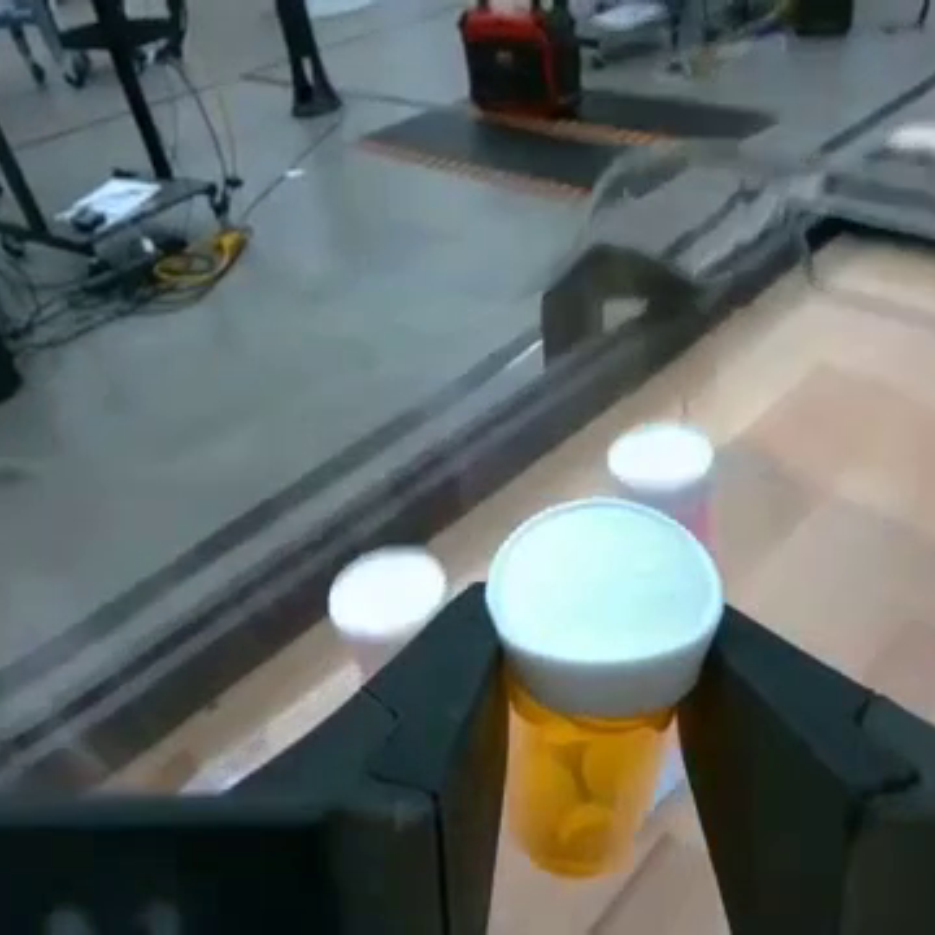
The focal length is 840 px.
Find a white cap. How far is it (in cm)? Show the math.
Position in the image: (603, 585)
Endpoints: (489, 607), (720, 607)
Apparent size = 720 - 489 = 231 px
Real size ~ 2.4 cm
Distance = focal length * real size / apparent size = 840 * 2.4 / 231 = 8.7 cm
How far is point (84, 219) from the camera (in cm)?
281.0
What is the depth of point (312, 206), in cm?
307.2
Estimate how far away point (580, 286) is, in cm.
37.7
